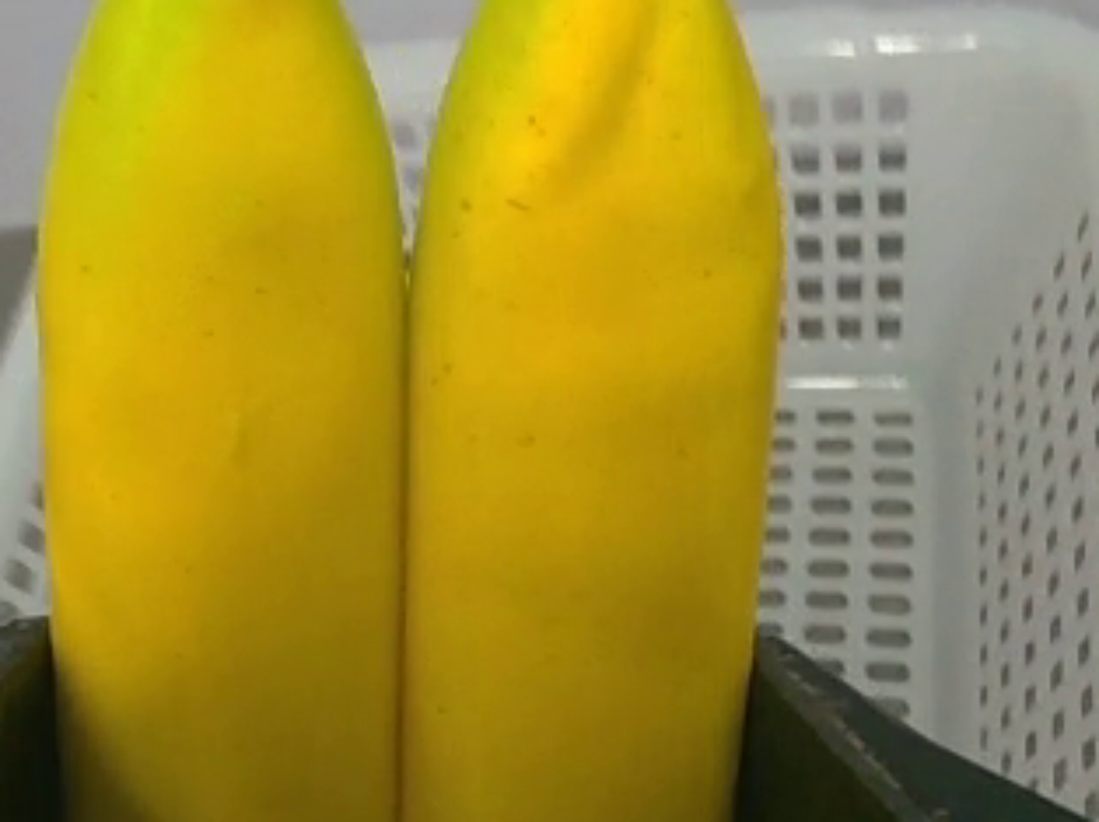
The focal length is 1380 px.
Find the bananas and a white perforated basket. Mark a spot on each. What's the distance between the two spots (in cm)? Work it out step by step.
Bananas: at (407, 540), depth ≈ 11.7 cm
White perforated basket: at (1020, 540), depth ≈ 30.9 cm
Offset in the image plane ≈ 13.6 cm
Depth offset = 30.9 - 11.7 = 19.2 cm
Total distance = sqrt(offset in the image plane^2 + depth offset^2) = sqrt(13.6^2 + 19.2^2) = 23.5 cm
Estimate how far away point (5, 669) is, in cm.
12.3
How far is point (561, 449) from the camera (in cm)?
10.9
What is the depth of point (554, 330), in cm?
10.7
